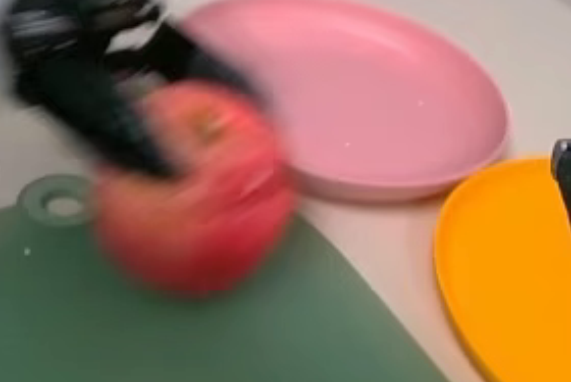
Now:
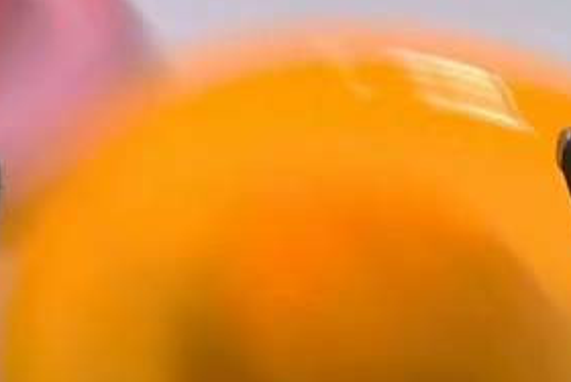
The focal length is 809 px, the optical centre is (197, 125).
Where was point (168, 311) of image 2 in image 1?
[500, 283]
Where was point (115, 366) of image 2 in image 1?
[469, 297]
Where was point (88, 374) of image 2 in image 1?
[456, 296]
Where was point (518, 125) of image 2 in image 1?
out of view
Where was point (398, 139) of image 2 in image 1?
out of view
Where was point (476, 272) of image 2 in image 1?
out of view
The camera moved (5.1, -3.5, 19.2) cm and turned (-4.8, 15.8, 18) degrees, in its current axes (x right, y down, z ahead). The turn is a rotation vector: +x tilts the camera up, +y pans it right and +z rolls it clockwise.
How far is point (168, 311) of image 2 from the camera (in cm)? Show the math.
Same point in image 1: (500, 283)
Lens distortion: small
With the camera's turn undone = (500, 283) rotated by (4.8, -15.8, -18) degrees = (286, 146)
Parallax in y = 146 − 311 = -165 px
Pixels from centre = 146 − 125 = 21 px
Depth = (focal length × move down − pixels from centre × move ahead) ÷ parallax = (809 × (-3.5) − 21 × 19.2) ÷ (-165) = (-2831.5 − 403.2) ÷ (-165) = -3234.7 ÷ (-165) = 19.6 cm
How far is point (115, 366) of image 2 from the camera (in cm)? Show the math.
Same point in image 1: (469, 297)
Lens distortion: small
With the camera's turn undone = (469, 297) rotated by (4.8, -15.8, -18) degrees = (264, 168)
Parallax in y = 168 − 366 = -198 px
Pixels from centre = 168 − 125 = 43 px
Depth = (focal length × move down − pixels from centre × move ahead) ÷ parallax = (809 × (-3.5) − 43 × 19.2) ÷ (-198) = (-2831.5 − 825.6) ÷ (-198) = -3657.1 ÷ (-198) = 18.5 cm
